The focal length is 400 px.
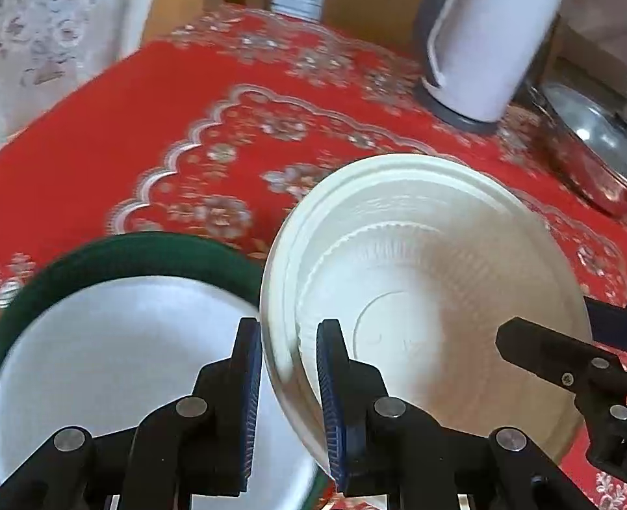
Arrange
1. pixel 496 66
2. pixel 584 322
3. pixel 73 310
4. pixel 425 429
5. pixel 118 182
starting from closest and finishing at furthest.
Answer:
pixel 425 429 → pixel 584 322 → pixel 73 310 → pixel 118 182 → pixel 496 66

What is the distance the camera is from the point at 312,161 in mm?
384

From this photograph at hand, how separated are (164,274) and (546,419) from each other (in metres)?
0.19

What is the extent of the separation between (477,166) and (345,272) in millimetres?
357

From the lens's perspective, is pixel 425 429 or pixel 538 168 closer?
pixel 425 429

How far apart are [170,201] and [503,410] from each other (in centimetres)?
28.2

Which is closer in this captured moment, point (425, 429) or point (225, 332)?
point (425, 429)

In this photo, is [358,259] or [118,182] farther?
[118,182]

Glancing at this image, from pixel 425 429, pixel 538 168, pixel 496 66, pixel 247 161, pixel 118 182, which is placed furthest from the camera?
pixel 538 168

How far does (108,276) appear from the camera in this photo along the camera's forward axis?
0.19 metres

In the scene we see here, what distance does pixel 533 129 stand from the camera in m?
0.58

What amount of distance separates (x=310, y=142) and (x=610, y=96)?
98.6 cm

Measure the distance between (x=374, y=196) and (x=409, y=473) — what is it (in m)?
0.12

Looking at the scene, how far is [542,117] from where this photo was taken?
0.50 meters

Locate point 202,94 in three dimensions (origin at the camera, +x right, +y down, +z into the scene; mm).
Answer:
(-125, -182, 418)

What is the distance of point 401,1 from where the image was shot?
34.10 inches

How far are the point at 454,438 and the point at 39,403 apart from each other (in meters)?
0.17

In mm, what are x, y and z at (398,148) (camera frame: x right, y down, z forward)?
(96, -118, 432)

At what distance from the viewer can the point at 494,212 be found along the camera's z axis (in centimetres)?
17.3

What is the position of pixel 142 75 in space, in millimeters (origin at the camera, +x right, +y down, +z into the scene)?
(-207, -220, 424)

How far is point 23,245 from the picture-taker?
254mm

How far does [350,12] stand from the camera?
3.022 feet

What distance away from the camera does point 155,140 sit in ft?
1.17
